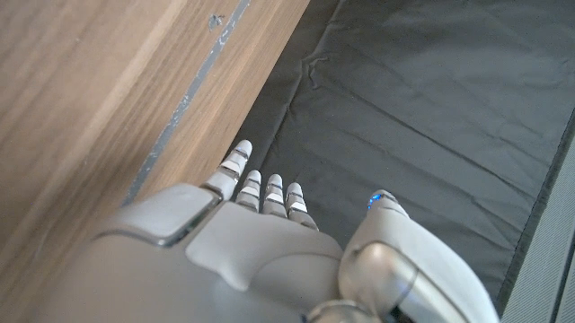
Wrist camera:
Q1. Which one's further back, the point at (126, 41) or the point at (411, 125)?
A1. The point at (411, 125), it's more distant.

Q2. What's the distance to the point at (413, 85) from the camera position? (in cm)
A2. Somewhere near 54.9 cm.

Q3. Tell me how far into the scene the point at (301, 64) sits, measured from the camera. (in cm)
A3. Roughly 51.8 cm.

Q4. farther from camera: the point at (273, 145) or the point at (137, 18)?
A4. It would be the point at (273, 145).

Q5. From this vantage point, how far off is the point at (430, 148)? (in cm)
A5. Around 54.7 cm.

